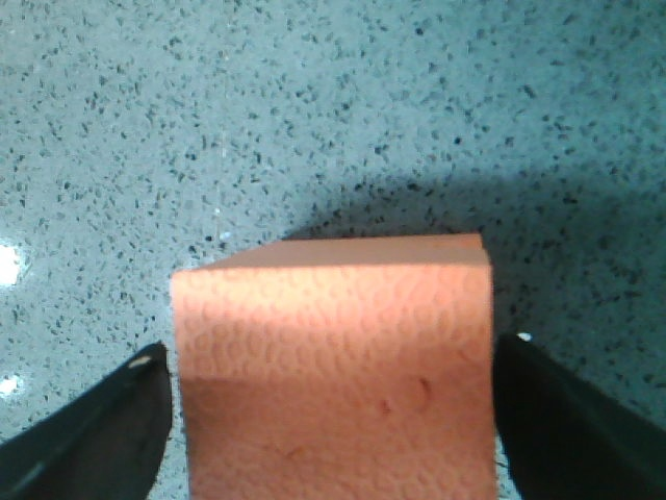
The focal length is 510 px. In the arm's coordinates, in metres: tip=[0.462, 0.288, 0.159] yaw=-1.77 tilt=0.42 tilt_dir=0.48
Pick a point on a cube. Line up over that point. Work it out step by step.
Cube: pixel (334, 364)
Going straight down, the gripper lands at: (342, 378)
Gap right in the image ~ 0.006 m
Gap up in the image ~ 0.011 m
Image right, in the arm's axes = (cos(yaw), sin(yaw)) = (cos(-1.77), sin(-1.77)) = (-0.198, -0.980)
Image up, in the arm's axes = (-sin(yaw), cos(yaw)) = (0.980, -0.198)
Move = gap right * image right + gap up * image up = 0.006 * (-0.198, -0.980) + 0.011 * (0.980, -0.198) = (0.010, -0.008) m
Goal = tip + move = (0.462, 0.288) + (0.010, -0.008) = (0.472, 0.280) m
Distance to move = sqrt(0.010**2 + (-0.008)**2) = 0.013 m
Lined up to begin with (within 0.02 m)? 0.013 < 0.02, so yes
